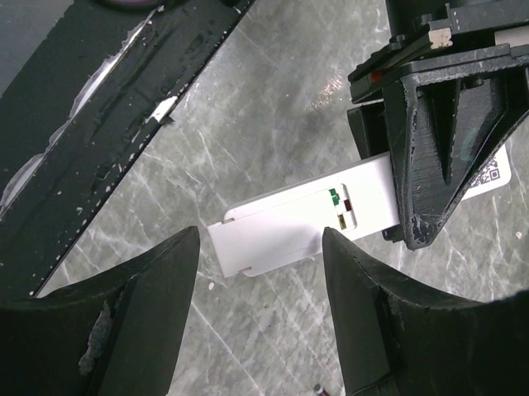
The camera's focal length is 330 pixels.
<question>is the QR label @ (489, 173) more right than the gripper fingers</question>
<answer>Yes.</answer>
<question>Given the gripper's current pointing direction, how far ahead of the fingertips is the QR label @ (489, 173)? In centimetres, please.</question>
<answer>Approximately 3.4 cm.</answer>
